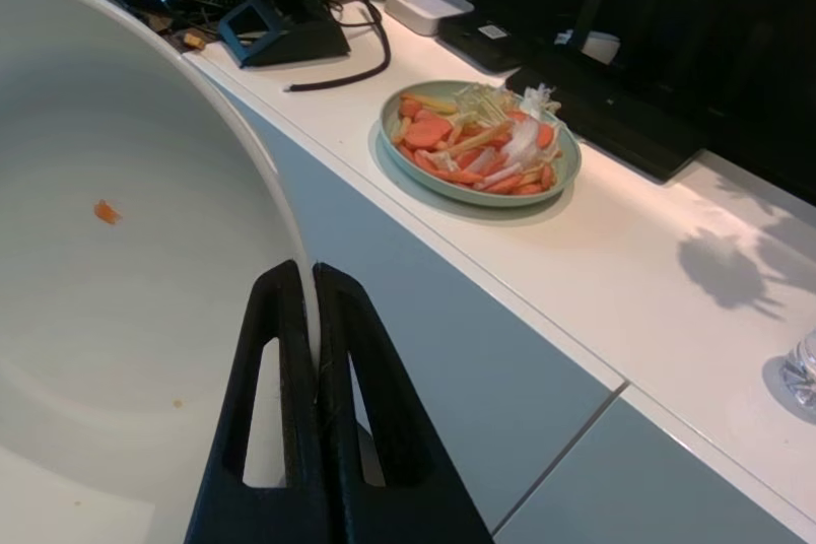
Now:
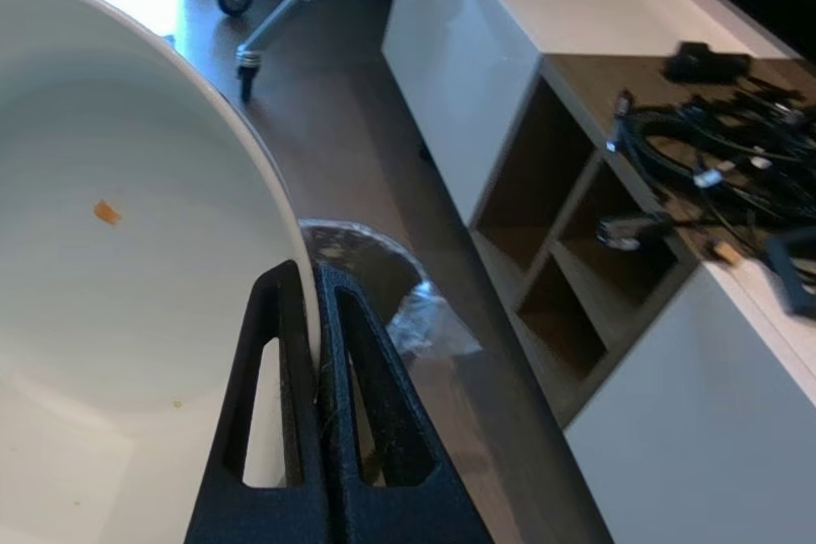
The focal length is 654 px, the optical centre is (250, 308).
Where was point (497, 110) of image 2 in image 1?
hidden
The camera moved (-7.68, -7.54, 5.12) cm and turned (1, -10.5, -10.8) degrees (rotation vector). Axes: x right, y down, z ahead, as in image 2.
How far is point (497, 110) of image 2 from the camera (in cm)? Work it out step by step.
Same point in image 1: hidden, so can't triangulate
Depth by eye ≈ 95.9 cm
